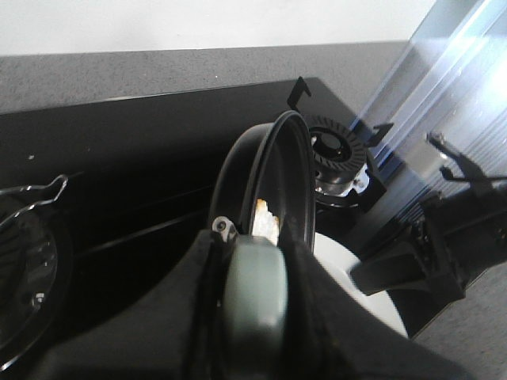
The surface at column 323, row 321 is 274 millimeters above the work surface.
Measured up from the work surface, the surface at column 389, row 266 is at 97 millimeters.
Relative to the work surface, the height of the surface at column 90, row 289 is 0 millimeters.
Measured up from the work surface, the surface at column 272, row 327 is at 260 millimeters.
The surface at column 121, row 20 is 58 millimeters above the work surface.
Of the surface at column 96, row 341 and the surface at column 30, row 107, the surface at column 96, row 341 is higher.
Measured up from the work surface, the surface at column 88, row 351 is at 274 millimeters.
